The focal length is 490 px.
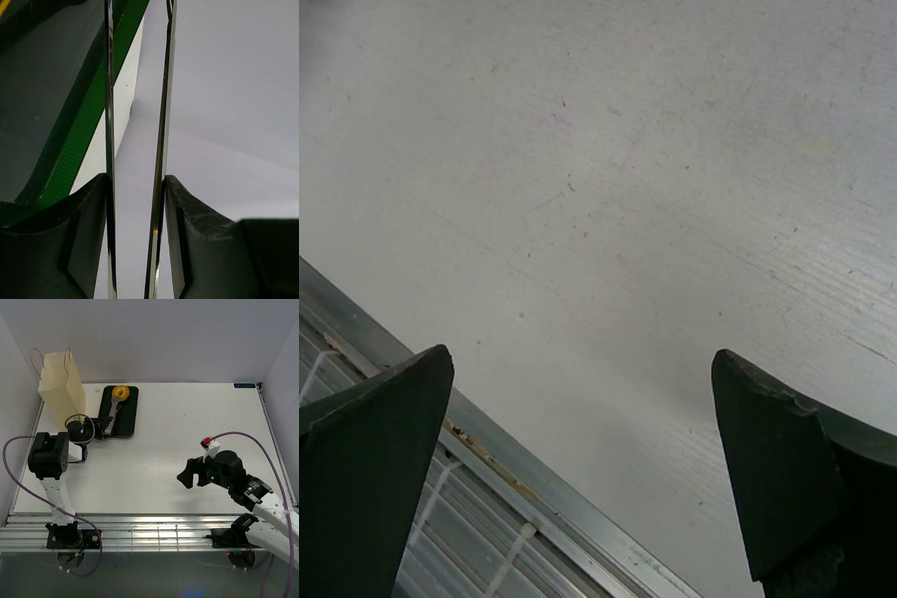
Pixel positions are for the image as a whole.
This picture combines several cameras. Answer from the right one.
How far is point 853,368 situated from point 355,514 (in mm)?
228

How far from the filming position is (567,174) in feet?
1.031

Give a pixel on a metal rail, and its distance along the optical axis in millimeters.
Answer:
(353, 336), 379 millimeters

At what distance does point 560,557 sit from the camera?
11.55 inches

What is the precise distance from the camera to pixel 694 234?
278 mm

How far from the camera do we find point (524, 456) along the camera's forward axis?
0.308 m

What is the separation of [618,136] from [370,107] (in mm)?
222

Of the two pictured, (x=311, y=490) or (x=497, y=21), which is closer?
(x=311, y=490)

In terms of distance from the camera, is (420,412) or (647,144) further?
(647,144)

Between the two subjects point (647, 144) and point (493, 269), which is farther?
point (493, 269)

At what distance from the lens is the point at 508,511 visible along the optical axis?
310 mm

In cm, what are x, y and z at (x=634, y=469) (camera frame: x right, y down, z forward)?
(2.1, 9.8, 27.8)

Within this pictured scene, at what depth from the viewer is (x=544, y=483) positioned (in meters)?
0.301

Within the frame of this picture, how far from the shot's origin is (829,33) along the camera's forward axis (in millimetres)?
259

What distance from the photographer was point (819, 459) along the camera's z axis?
0.263ft

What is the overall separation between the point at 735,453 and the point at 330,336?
36.3 centimetres

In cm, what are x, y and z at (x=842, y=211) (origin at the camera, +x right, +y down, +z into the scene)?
(12.5, -4.5, 24.8)

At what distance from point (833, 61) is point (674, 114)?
88 mm
